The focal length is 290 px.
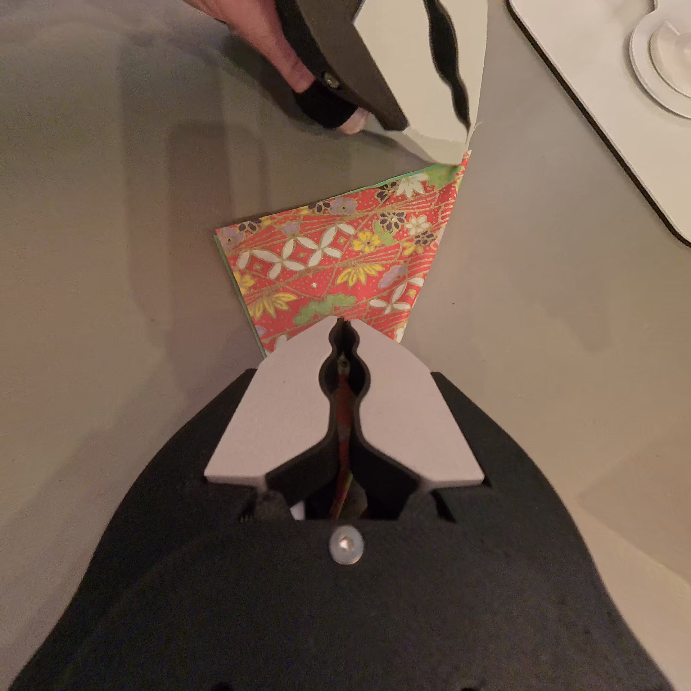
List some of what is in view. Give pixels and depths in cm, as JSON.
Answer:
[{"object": "grey worktop", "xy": [112, 261], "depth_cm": 14.0}]

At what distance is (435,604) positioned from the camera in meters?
0.043

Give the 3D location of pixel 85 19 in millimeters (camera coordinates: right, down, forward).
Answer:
(-143, -179, 159)

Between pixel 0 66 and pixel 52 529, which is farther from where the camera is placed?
pixel 0 66

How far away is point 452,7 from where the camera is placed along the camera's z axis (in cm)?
11.1

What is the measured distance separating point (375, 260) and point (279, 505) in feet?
0.416

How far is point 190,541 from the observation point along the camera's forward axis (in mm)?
52

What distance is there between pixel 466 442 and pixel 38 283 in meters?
0.191

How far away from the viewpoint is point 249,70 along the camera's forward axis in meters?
0.165

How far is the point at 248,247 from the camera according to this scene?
0.145 meters

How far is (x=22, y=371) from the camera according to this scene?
12.8cm

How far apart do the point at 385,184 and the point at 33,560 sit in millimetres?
235

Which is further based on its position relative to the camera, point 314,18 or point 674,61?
point 674,61

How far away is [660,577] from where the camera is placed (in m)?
0.141

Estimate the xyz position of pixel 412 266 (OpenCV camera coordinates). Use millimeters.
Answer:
(35, -41, 151)

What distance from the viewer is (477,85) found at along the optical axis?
13.6 cm

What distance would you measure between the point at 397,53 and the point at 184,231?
119 mm

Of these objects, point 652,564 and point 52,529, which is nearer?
point 52,529
